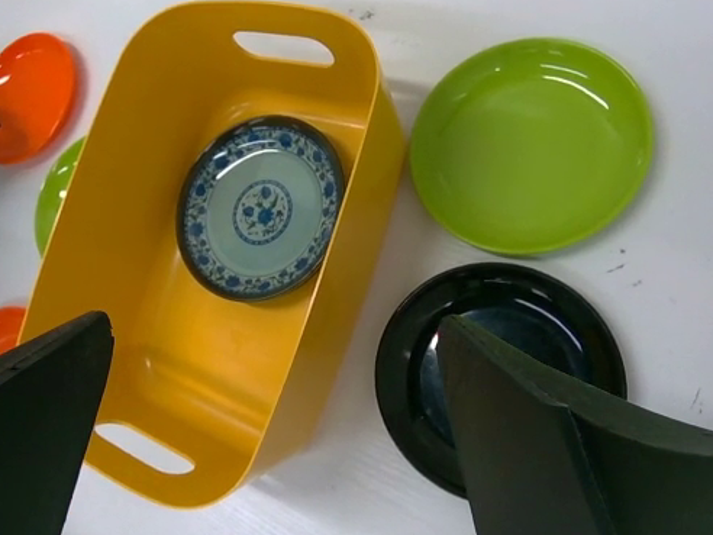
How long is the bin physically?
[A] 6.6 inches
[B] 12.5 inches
[B]
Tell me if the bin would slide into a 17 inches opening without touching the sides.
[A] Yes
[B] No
[A]
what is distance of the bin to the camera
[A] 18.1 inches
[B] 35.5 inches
[A]
